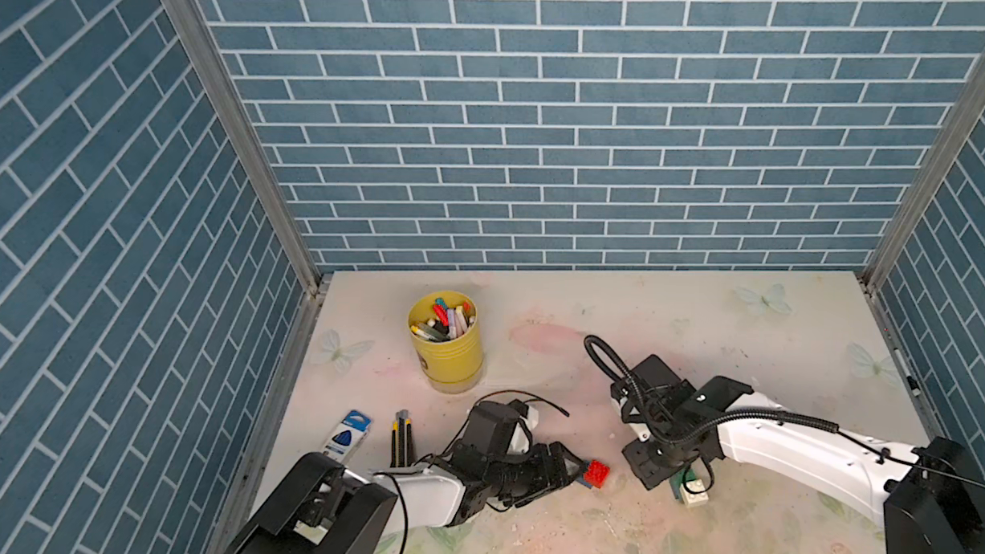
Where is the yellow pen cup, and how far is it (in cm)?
(445, 327), 101.0 cm
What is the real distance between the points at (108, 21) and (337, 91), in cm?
29.7
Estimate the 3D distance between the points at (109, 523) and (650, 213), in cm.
95.1
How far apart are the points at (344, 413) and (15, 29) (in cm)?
63.8
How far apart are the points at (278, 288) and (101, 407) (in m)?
0.487
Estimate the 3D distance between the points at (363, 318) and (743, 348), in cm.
74.7
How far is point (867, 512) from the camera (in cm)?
50.8
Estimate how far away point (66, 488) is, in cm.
65.6
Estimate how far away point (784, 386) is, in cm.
107.5
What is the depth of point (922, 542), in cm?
45.1
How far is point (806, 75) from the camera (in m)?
0.937
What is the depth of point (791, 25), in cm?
87.6
